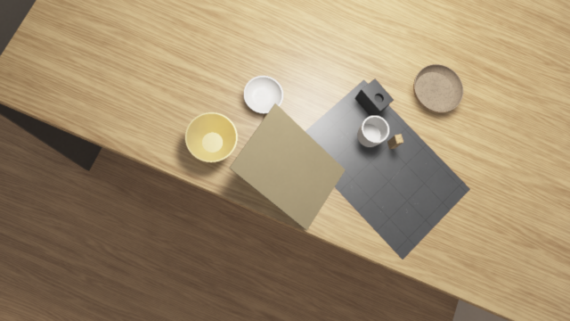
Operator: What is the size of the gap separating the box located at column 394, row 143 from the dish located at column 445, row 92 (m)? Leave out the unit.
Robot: 0.10
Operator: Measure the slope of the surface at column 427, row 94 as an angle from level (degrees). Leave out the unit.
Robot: 0
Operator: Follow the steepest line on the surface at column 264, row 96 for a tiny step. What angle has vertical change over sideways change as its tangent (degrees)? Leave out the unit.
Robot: 0
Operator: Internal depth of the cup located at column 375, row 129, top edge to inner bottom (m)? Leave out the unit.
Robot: 0.05
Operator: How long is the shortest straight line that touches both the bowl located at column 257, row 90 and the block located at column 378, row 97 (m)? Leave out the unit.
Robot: 0.17
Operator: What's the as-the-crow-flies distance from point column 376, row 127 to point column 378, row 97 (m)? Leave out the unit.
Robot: 0.07
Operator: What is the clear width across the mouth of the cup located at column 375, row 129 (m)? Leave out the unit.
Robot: 0.06
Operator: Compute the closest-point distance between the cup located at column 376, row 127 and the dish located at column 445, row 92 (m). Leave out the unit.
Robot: 0.11
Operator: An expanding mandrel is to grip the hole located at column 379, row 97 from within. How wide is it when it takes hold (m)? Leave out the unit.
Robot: 0.02
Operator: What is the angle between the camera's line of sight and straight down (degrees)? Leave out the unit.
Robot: 15
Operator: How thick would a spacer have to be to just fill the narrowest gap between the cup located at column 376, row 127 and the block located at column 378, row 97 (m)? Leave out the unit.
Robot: 0.01
